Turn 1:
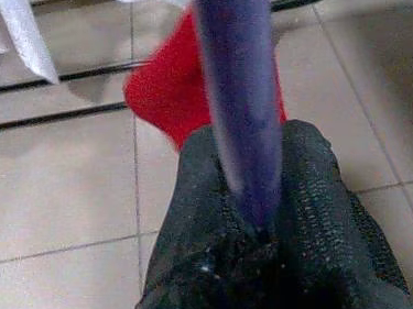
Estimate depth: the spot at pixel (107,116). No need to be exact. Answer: 1084 mm.
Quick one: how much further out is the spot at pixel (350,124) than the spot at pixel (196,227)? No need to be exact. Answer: 900 mm.
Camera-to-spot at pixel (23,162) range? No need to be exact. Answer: 1048 mm.
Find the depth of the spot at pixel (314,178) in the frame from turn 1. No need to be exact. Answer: 67 mm.
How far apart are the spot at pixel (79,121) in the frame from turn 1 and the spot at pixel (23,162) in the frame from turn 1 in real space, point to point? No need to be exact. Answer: 155 mm.
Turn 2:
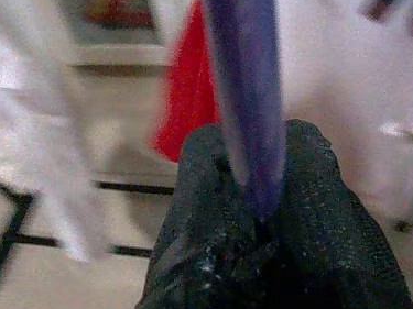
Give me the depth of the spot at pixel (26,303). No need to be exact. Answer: 824 mm.
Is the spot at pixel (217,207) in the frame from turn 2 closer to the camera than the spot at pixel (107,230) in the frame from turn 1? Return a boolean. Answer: True
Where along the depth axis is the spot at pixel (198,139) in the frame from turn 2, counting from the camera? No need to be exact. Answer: 83 mm.
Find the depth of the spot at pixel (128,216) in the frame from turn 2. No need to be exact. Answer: 879 mm.
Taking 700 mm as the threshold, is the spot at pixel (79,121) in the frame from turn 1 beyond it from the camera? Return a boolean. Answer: True
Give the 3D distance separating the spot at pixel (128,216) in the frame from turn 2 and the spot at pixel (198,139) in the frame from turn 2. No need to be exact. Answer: 818 mm.
